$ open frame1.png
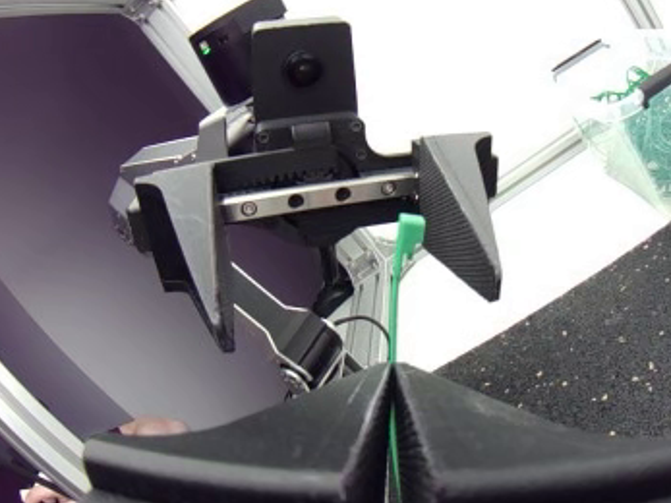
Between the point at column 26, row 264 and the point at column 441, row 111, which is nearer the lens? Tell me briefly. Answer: The point at column 441, row 111 is closest.
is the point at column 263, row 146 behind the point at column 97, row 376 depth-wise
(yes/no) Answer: No.
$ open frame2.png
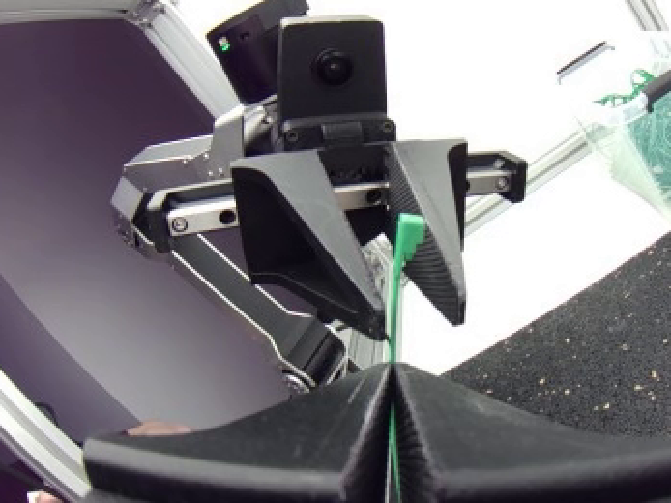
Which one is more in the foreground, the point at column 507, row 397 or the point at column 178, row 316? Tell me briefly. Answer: That would be the point at column 507, row 397.
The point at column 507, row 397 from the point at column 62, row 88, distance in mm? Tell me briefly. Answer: roughly 2269 mm
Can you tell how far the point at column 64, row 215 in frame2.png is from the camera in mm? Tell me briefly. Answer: The camera is 1520 mm from the point at column 64, row 215 in frame2.png.
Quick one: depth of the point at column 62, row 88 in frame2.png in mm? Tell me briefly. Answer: I'd say 1769 mm.
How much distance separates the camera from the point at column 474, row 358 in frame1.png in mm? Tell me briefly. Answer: Roughly 486 mm.
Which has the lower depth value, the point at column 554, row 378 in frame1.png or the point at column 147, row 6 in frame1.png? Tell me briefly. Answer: Looks like the point at column 554, row 378 in frame1.png.
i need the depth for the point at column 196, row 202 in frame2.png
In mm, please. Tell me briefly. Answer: The point at column 196, row 202 in frame2.png sits about 176 mm away.
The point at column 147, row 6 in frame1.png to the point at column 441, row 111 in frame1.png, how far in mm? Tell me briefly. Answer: About 601 mm apart.
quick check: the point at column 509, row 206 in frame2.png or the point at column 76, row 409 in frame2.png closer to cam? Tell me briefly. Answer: That would be the point at column 509, row 206 in frame2.png.
